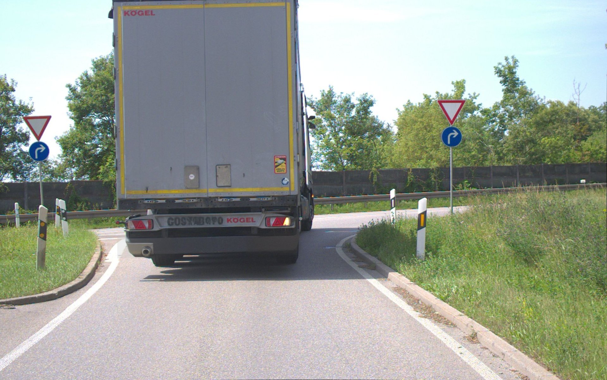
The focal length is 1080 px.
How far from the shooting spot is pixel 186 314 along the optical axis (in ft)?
37.6

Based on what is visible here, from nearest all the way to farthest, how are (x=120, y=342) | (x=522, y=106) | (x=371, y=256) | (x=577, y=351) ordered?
(x=577, y=351)
(x=120, y=342)
(x=371, y=256)
(x=522, y=106)

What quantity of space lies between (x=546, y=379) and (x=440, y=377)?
2.59ft

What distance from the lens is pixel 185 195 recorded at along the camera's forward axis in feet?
48.6

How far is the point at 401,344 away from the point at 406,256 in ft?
24.4

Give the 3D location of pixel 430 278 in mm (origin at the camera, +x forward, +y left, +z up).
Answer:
(13492, -1611, -1138)

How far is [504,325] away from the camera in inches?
379

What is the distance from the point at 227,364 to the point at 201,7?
7.44 metres

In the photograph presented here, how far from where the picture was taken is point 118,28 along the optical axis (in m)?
14.7

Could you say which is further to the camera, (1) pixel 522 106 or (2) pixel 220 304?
(1) pixel 522 106

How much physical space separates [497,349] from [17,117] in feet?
164

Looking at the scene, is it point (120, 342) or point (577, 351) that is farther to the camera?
point (120, 342)

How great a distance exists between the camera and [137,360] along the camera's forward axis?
8790mm

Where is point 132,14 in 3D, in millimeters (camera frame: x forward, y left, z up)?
(14760, 2296, 2321)

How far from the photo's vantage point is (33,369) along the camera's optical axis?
8332 millimetres

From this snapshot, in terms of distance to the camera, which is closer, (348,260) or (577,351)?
(577,351)

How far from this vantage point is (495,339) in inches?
362

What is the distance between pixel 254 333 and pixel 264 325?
572 millimetres

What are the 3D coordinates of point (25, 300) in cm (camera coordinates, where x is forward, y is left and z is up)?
(1229, 313, -129)

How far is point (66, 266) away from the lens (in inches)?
627

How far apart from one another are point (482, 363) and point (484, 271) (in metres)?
6.49

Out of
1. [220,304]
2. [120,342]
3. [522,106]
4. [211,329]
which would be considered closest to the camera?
[120,342]

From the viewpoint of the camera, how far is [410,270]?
578 inches
